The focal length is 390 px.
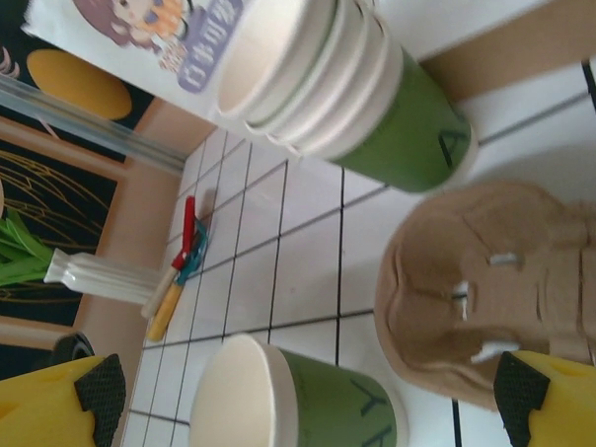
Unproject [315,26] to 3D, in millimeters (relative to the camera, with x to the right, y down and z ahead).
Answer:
(7, -85, 169)

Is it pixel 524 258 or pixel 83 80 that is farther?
pixel 83 80

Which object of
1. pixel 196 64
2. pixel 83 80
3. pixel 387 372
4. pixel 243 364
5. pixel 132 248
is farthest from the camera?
pixel 132 248

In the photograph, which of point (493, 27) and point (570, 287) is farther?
point (493, 27)

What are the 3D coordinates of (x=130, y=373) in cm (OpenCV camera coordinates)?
(-31.1, 27.9, 71.5)

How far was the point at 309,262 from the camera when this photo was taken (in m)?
0.37

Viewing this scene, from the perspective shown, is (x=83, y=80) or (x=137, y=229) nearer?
(x=83, y=80)

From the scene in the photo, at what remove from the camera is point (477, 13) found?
0.798 feet

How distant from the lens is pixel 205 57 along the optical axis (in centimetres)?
35.7

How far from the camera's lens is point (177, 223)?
760 mm

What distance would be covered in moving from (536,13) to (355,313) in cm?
22.0

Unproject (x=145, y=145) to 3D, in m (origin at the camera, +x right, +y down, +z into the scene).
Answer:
(-0.339, -0.173, 0.868)

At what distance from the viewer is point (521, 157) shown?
23.4 cm

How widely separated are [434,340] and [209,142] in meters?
0.63

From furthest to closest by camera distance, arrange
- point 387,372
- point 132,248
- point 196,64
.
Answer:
point 132,248 > point 196,64 > point 387,372

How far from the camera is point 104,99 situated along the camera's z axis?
76.2 cm

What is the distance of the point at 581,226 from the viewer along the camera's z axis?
15.8cm

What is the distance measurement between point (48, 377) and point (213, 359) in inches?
6.16

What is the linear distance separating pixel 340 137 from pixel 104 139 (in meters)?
0.77

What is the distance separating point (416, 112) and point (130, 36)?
0.26m

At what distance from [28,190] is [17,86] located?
0.657ft

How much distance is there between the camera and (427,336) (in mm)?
223

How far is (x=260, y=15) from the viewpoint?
226 millimetres
